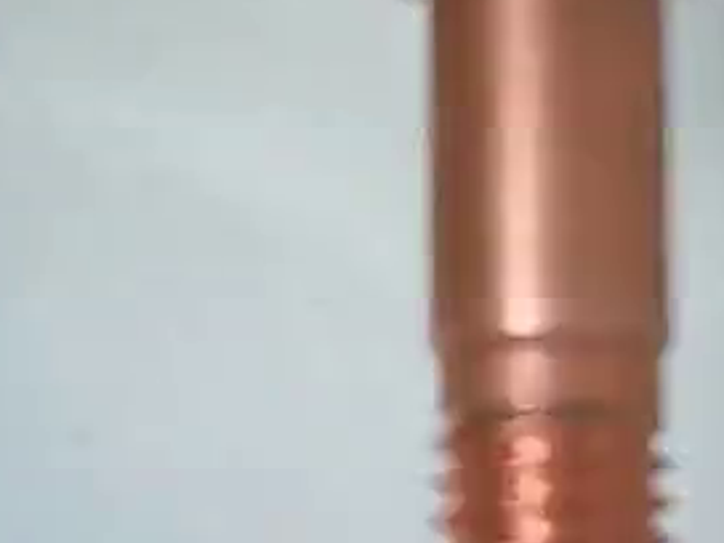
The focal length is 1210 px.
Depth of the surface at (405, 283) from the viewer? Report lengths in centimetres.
18.0 cm

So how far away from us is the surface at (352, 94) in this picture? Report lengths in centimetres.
16.3 cm

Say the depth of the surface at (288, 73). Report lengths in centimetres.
16.0 cm

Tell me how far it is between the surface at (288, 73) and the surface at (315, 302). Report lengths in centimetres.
3.6 cm

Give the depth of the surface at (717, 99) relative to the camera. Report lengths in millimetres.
176 mm

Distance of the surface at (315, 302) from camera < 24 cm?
yes

